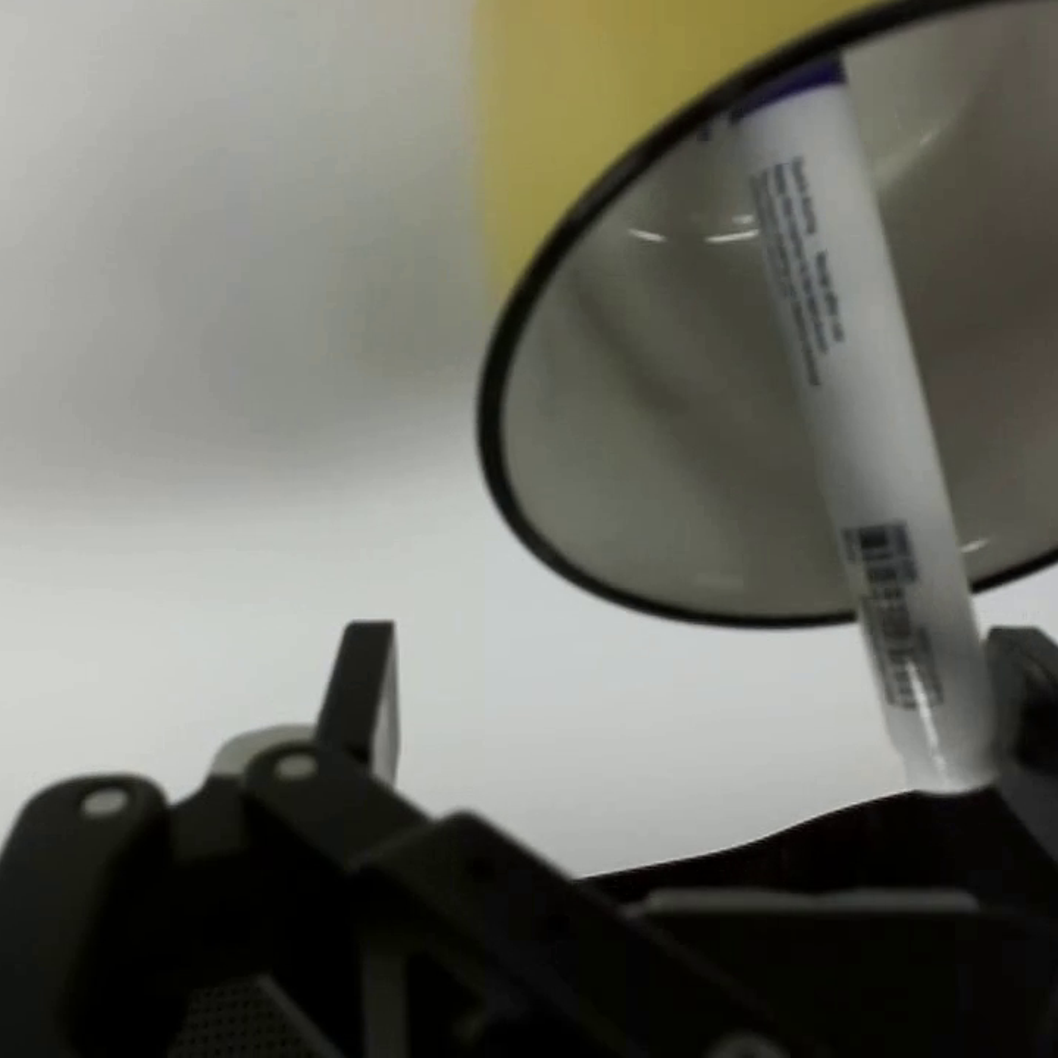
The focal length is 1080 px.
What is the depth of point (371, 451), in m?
0.250
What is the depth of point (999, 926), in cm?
9.4
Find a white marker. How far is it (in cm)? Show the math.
Position in the image: (795, 130)
Endpoints: (813, 447), (929, 419)
Span in pixels = √((929 − 813)² + (447 − 419)²) = 119 px
Physical span ≈ 1.5 cm
Depth = focal length × physical span ÷ span in pixels = 1080 × 1.5 ÷ 119 = 13.6 cm
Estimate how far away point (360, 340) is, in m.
0.222
